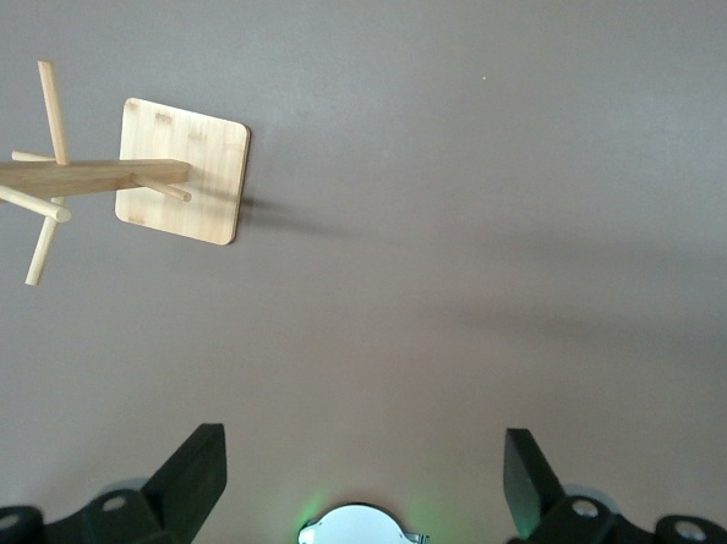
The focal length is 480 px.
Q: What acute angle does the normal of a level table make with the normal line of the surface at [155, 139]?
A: 0 deg
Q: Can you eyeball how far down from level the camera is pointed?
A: 75 deg
